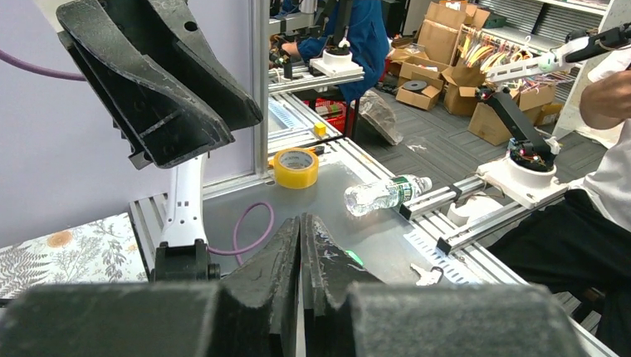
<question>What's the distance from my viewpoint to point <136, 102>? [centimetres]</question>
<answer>about 20.1 centimeters</answer>
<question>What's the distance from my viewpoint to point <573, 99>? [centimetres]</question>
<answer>about 290.1 centimeters</answer>
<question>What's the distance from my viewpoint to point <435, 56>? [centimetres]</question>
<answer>about 352.9 centimeters</answer>
